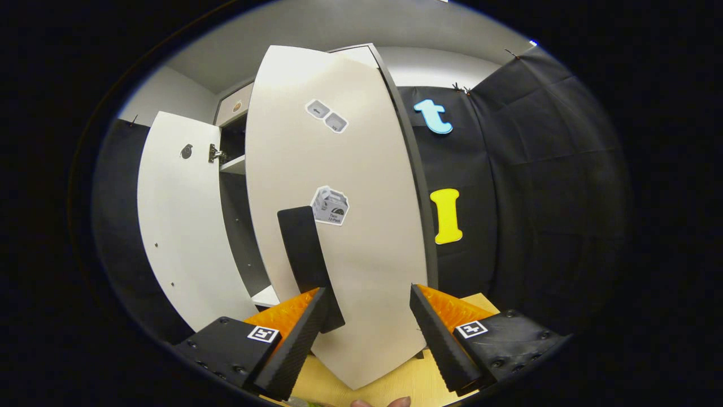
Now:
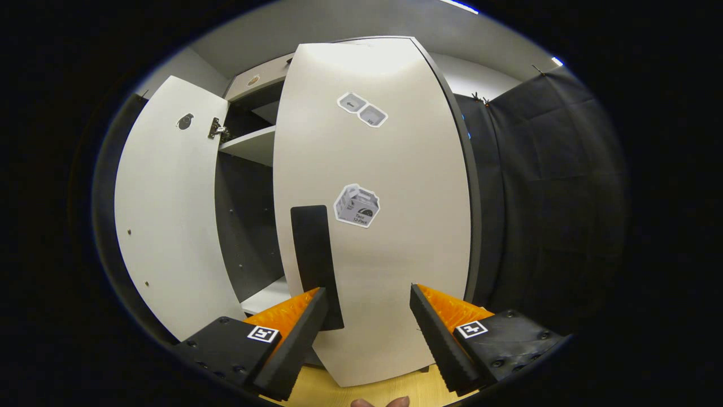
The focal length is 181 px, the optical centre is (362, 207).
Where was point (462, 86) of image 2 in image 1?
[443, 78]
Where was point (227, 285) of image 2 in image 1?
[239, 281]
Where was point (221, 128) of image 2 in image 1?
[218, 152]
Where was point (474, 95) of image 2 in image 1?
[455, 85]
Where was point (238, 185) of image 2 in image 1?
[239, 198]
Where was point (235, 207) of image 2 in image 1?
[240, 216]
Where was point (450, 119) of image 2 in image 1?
[398, 125]
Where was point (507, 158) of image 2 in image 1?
[492, 144]
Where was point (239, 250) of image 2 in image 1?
[247, 252]
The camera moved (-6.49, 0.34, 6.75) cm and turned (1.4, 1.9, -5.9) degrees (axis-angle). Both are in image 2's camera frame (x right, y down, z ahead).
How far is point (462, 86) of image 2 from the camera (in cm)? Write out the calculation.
In image 1: (443, 78)
Lens distortion: too large to triangulate
Estimated depth ~ 85.0 cm
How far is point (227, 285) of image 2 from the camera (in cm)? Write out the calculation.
In image 1: (239, 281)
Lens distortion: too large to triangulate
Estimated depth ~ 28.3 cm
